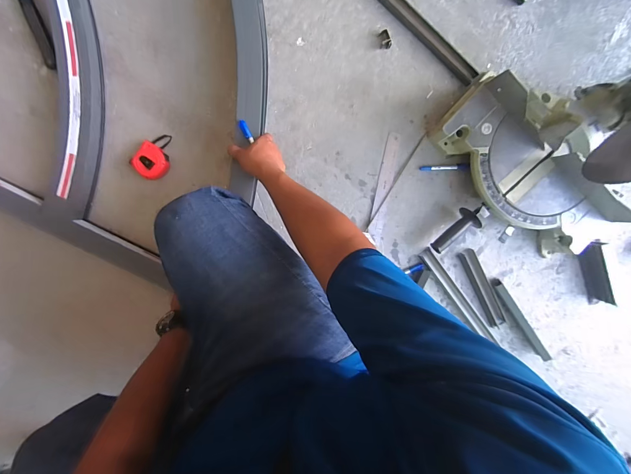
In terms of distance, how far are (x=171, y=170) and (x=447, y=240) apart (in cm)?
69.7

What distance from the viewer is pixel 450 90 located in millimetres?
756

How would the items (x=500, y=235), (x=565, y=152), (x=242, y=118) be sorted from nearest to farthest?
(x=242, y=118), (x=565, y=152), (x=500, y=235)

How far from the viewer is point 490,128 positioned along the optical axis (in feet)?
2.272

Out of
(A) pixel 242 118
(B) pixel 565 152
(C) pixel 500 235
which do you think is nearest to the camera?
(A) pixel 242 118

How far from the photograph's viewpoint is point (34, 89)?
71.6cm

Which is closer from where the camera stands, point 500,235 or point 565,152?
point 565,152

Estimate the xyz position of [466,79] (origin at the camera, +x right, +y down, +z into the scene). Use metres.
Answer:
(0.375, -0.391, 0.752)

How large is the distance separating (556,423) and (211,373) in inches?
15.89

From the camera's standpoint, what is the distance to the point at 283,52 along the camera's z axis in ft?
2.396

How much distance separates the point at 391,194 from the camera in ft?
2.520

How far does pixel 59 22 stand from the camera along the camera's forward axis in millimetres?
649

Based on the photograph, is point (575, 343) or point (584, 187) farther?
point (575, 343)

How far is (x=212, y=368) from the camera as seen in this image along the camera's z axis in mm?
441

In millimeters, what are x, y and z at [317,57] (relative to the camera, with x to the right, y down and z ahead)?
(5, -436, 735)

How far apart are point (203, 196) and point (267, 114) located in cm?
34.6

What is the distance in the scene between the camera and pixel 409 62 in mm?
749

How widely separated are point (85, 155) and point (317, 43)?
1.967ft

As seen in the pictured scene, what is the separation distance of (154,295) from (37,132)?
47.7 centimetres

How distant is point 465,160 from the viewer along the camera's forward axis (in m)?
0.754

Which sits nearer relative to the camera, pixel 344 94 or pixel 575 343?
pixel 344 94

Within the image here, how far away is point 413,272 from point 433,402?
0.606 meters

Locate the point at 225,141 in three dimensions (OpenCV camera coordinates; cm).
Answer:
(-22.1, -23.4, 74.1)
